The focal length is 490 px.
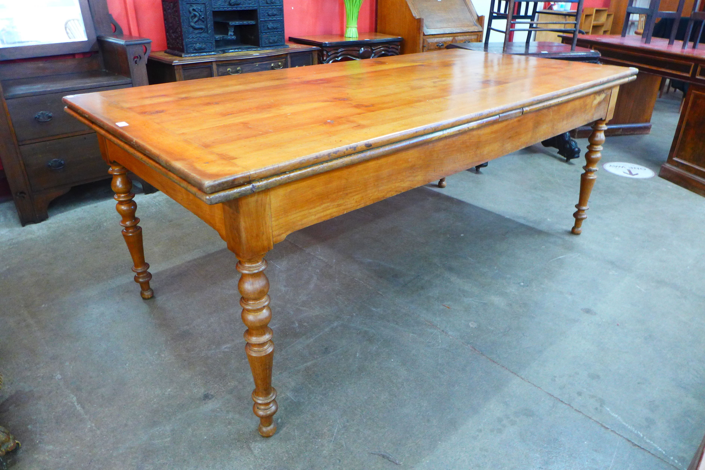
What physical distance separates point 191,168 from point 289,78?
112 centimetres

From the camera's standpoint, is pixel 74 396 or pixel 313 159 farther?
pixel 74 396

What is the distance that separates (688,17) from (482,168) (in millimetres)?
2069

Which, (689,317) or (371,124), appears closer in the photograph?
(371,124)

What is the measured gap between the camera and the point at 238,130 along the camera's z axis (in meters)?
1.35

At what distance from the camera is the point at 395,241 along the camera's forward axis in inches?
101

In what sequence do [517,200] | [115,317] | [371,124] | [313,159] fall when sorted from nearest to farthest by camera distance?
1. [313,159]
2. [371,124]
3. [115,317]
4. [517,200]

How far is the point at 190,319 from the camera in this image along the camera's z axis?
196cm

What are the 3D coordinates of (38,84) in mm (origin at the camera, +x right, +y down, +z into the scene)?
(-1760, -847, 2742)

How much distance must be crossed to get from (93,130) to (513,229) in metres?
2.39

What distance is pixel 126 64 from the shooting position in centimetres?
283

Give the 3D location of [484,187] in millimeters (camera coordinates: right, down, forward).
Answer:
(888, -319, 3283)

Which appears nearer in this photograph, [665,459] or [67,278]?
[665,459]

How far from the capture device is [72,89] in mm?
2648

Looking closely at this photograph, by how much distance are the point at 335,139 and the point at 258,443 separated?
913 millimetres

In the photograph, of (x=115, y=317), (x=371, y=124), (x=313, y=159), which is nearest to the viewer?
(x=313, y=159)

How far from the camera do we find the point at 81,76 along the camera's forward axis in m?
2.93

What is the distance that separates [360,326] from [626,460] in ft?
3.17

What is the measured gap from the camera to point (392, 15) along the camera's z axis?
4332mm

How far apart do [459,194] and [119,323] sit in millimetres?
2123

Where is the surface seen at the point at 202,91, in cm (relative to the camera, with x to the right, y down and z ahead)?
(-56, -53, 182)

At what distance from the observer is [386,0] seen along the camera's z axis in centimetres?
435

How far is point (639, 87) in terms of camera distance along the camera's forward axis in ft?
14.1
